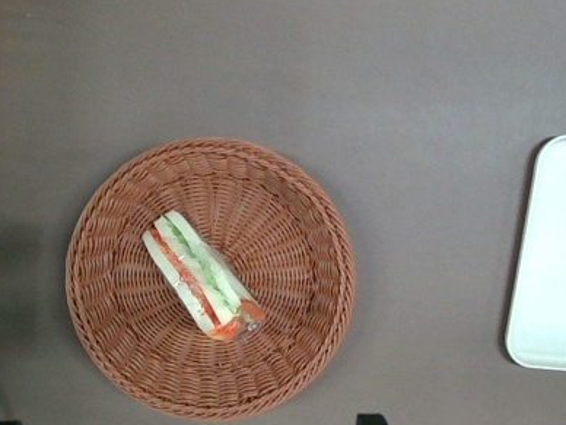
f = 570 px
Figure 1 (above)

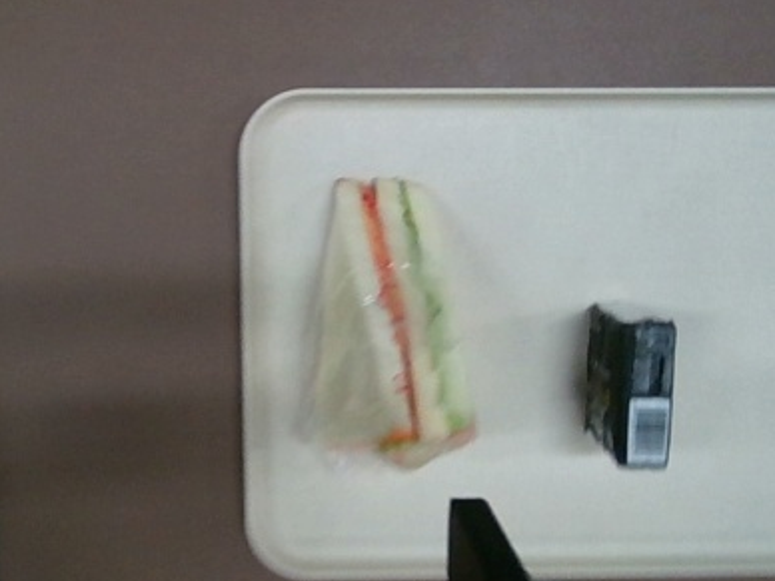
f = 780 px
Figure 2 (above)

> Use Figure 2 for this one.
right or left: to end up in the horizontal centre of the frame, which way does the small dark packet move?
Left.
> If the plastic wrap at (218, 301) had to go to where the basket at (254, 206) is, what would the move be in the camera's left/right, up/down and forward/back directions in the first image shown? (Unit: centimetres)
3.1 centimetres to the right; 9.1 centimetres up; 9.4 centimetres forward.
